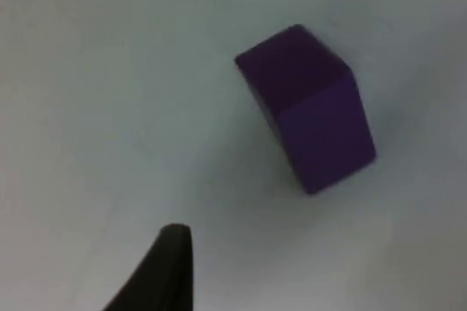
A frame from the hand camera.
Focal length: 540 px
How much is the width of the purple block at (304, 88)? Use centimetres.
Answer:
3.0 cm
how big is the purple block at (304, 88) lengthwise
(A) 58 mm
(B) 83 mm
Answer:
A
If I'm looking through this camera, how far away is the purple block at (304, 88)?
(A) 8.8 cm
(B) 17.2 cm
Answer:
B
